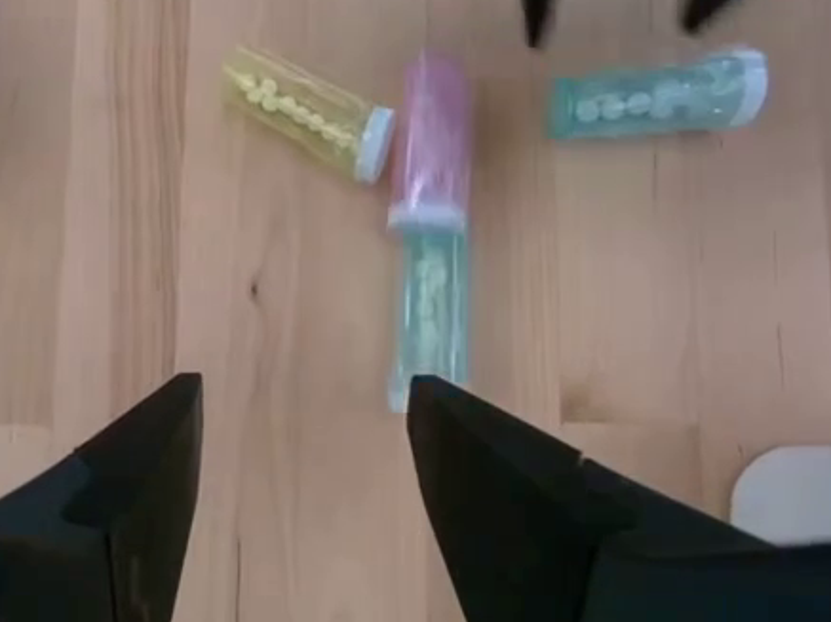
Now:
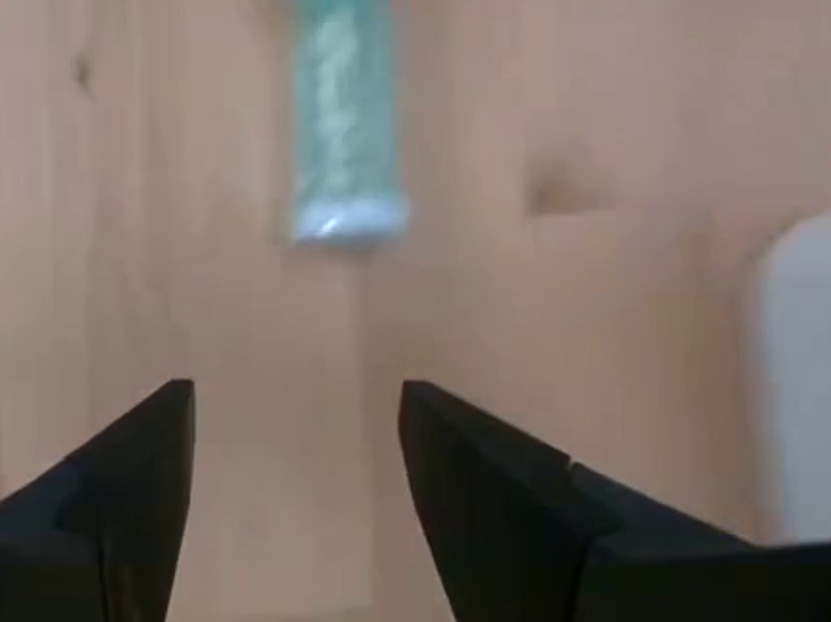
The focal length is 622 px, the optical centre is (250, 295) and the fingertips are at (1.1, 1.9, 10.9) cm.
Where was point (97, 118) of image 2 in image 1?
[261, 318]
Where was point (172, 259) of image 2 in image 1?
[305, 416]
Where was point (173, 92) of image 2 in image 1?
[315, 302]
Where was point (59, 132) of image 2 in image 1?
[235, 326]
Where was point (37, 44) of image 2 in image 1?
[225, 266]
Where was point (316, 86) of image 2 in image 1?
[414, 300]
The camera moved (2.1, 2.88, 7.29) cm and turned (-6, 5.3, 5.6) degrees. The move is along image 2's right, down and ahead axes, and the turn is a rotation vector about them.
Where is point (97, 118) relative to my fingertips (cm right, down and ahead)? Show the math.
In image 1: (261, 318)
Lens distortion: small
With the camera's turn undone = (261, 318) rotated by (6, -5.3, -5.6) degrees = (202, 254)
Disparity in y = 254 - 118 = 136 px
Pixels from centre = 254 - 295 = -41 px
Depth = (focal length · move down - pixels from centre · move ahead) / disparity = (622 · 2.88 - (-41) · 7.29) / 136 = (1791.36 - (-298.89)) / 136 = 2090.25 / 136 = 15.4 cm
Right of the camera = (x - centre x) · depth / focal length = (97 - 250) · 15.4 / 622 = -3.8 cm
Down from the camera = (y - centre y) · depth / focal length = (118 - 295) · 15.4 / 622 = -4.4 cm
From the fingertips = (right, down, depth) - fingertips = (-3.8, -4.4, 15.4) - (1.1, 1.9, 10.9) = (-4.9, -6.3, 4.5) cm
Between the fingers? no
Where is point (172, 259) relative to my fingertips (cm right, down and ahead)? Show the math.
In image 1: (305, 416)
Lens distortion: small
With the camera's turn undone = (305, 416) rotated by (6, -5.3, -5.6) degrees = (255, 346)
Disparity in y = 346 - 259 = 87 px
Pixels from centre = 346 - 295 = 51 px
Depth = (focal length · move down - pixels from centre · move ahead) / disparity = (622 · 2.88 - 51 · 7.29) / 87 = (1791.36 - 371.79) / 87 = 1419.57 / 87 = 16.3 cm
Right of the camera = (x - centre x) · depth / focal length = (172 - 250) · 16.3 / 622 = -2.0 cm
Down from the camera = (y - centre y) · depth / focal length = (259 - 295) · 16.3 / 622 = -0.9 cm
From the fingertips = (right, down, depth) - fingertips = (-2.0, -0.9, 16.3) - (1.1, 1.9, 10.9) = (-3.1, -2.8, 5.4) cm
Between the fingers? no
